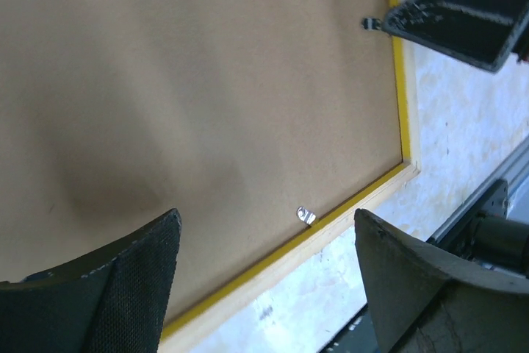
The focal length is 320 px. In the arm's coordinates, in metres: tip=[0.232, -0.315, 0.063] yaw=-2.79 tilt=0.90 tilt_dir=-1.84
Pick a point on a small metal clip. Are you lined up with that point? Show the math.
Small metal clip: pixel (307, 216)
Going straight down, the gripper lands at: (221, 198)
Error right in the image ≈ 0.068 m
Error up in the image ≈ -0.023 m
Image right, in the arm's axes = (cos(yaw), sin(yaw)) = (cos(-2.79), sin(-2.79)) = (-0.939, -0.344)
Image up, in the arm's axes = (-sin(yaw), cos(yaw)) = (0.344, -0.939)
Move = error right × image right + error up × image up = 0.068 × (-0.939, -0.344) + (-0.023) × (0.344, -0.939) = (-0.072, -0.002) m
New position = tip + move = (0.232, -0.315) + (-0.072, -0.002) = (0.160, -0.317) m
Length of the move = √((-0.072)² + (-0.002)²) = 0.072 m
Lined up (within 0.02 m)? 0.072 ≥ 0.02, so no
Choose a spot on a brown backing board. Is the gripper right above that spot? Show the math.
Brown backing board: pixel (140, 108)
Going straight down, the gripper lands at: (221, 198)
Error right in the image ≈ -0.043 m
Error up in the image ≈ 0.051 m
Image right, in the arm's axes = (cos(yaw), sin(yaw)) = (cos(-2.79), sin(-2.79)) = (-0.939, -0.344)
Image up, in the arm's axes = (-sin(yaw), cos(yaw)) = (0.344, -0.939)
Move = error right × image right + error up × image up = -0.043 × (-0.939, -0.344) + 0.051 × (0.344, -0.939) = (0.058, -0.033) m
New position = tip + move = (0.232, -0.315) + (0.058, -0.033) = (0.290, -0.348) m
Length of the move = √(0.058² + (-0.033)²) = 0.067 m
Lined up (within 0.02 m)? 0.067 ≥ 0.02, so no
